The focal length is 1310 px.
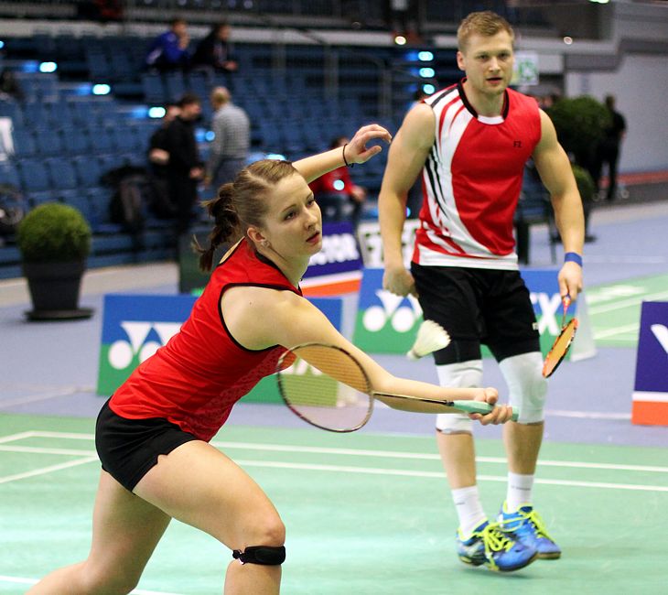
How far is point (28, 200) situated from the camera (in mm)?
15469

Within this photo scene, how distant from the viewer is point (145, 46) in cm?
2095

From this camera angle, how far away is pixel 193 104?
15.8 meters

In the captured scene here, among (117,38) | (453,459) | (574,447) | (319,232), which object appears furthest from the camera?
(117,38)

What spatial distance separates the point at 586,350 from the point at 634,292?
3973 mm

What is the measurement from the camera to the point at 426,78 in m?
25.9

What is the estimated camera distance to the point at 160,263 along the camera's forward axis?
672 inches

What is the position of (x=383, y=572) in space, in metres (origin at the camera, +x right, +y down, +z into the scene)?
(0.19, 1.06, 5.05)

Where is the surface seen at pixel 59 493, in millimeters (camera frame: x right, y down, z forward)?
(-1340, 960, 6406)

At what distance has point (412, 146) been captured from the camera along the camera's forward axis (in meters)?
5.17

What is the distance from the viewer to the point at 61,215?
1197 centimetres

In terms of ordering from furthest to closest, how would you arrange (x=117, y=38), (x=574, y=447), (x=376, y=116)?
(x=376, y=116), (x=117, y=38), (x=574, y=447)

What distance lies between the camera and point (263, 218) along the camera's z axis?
3545mm

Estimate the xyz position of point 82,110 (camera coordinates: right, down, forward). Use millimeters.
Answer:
(-3480, -2593, 18156)

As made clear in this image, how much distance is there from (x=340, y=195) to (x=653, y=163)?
2482 centimetres

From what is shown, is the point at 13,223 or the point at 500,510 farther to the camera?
the point at 13,223

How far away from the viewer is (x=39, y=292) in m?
12.2

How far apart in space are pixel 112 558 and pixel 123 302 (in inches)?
206

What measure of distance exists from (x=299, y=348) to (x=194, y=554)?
2355 millimetres

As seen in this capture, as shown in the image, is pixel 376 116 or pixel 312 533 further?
pixel 376 116

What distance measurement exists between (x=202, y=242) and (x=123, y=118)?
665 cm

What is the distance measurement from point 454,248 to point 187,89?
50.1 ft

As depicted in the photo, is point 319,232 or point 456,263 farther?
point 456,263
